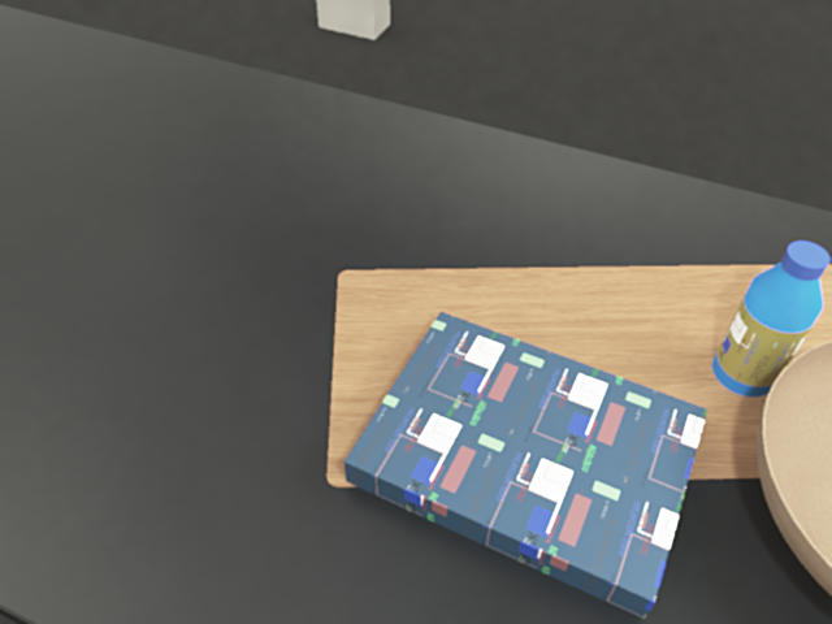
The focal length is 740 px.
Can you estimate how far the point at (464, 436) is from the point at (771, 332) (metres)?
0.256
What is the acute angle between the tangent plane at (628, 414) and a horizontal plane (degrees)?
0
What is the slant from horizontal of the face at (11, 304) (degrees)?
0
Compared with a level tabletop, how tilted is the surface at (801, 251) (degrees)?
0
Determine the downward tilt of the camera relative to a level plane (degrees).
47
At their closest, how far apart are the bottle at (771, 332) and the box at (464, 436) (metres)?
0.057
